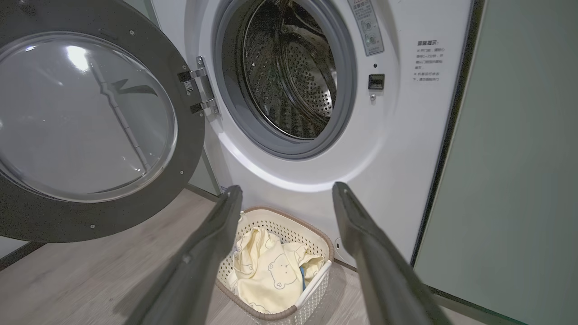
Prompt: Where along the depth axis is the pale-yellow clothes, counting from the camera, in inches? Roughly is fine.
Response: Roughly 20 inches.

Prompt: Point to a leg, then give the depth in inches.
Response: I'd need a view that shows the leg, and this one doesn't.

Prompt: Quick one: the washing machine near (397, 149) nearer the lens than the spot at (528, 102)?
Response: No.

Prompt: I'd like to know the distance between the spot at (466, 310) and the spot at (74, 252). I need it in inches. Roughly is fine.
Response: Roughly 49 inches.

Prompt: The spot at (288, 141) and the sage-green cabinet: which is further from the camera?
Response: The spot at (288, 141).

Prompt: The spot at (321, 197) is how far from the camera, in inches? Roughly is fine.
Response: Roughly 19 inches.

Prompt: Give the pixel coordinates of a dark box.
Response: The camera can't see the dark box from here.

